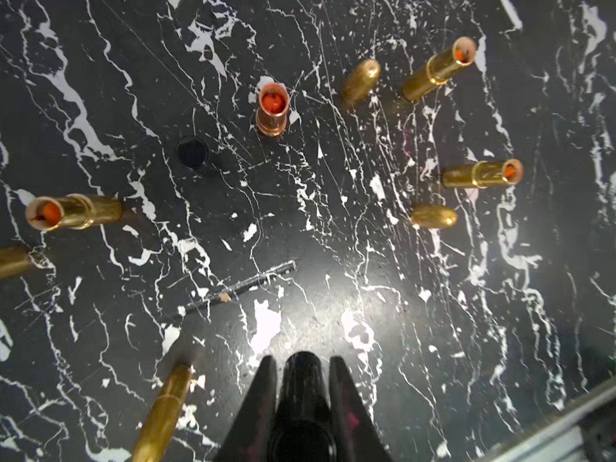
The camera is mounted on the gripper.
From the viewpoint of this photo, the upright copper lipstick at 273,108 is 138mm away.
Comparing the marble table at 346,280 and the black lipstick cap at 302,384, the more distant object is the marble table.
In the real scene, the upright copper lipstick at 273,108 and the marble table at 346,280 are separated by 142mm, point to point.
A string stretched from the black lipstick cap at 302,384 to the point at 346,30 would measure 227mm.
